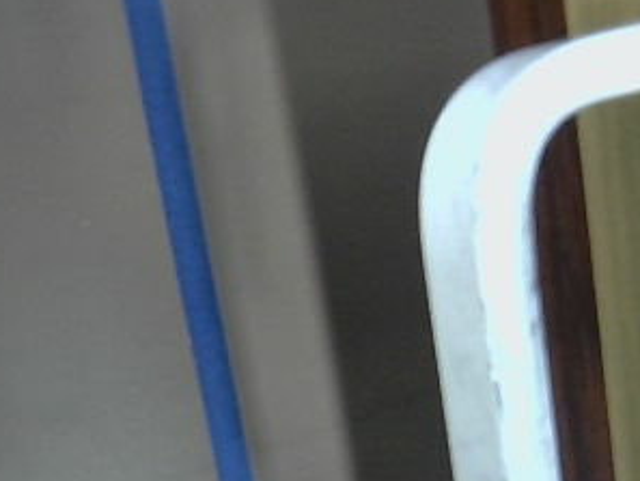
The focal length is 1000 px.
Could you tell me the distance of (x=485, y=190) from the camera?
0.440 ft

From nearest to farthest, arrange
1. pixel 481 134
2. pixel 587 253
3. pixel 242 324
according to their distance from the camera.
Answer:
pixel 481 134 < pixel 587 253 < pixel 242 324

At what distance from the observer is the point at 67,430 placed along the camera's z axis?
0.249m

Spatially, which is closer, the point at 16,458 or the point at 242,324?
the point at 16,458

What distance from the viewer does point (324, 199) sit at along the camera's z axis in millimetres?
281

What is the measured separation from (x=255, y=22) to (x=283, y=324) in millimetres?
80

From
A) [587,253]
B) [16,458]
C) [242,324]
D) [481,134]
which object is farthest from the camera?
[242,324]

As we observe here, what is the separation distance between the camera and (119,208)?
254 mm

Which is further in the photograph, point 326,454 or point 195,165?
point 326,454

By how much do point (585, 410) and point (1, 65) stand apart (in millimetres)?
154

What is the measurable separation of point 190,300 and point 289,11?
0.264 ft

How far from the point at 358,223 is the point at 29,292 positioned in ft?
0.312

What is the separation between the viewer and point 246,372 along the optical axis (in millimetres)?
272

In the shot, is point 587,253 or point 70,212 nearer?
point 587,253

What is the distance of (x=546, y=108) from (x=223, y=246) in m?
0.142

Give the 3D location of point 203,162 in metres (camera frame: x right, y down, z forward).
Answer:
(-0.031, -0.020, 0.264)

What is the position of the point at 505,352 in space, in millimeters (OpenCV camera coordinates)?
(24, 15, 134)

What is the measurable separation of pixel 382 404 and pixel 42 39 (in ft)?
0.455

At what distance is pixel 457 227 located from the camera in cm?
13.6

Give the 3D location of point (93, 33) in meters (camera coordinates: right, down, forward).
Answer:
(-0.056, -0.051, 0.249)

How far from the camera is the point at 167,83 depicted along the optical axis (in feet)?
0.848

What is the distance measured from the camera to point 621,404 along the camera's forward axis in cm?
16.6

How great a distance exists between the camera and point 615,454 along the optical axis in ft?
0.554
